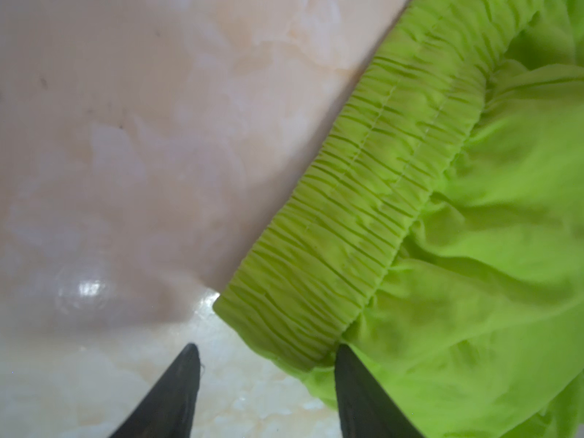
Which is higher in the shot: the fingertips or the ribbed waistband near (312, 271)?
the ribbed waistband near (312, 271)
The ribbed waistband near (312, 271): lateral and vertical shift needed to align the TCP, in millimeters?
right 20 millimeters / up 25 millimeters
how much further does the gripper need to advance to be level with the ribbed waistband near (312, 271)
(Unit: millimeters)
18 millimeters
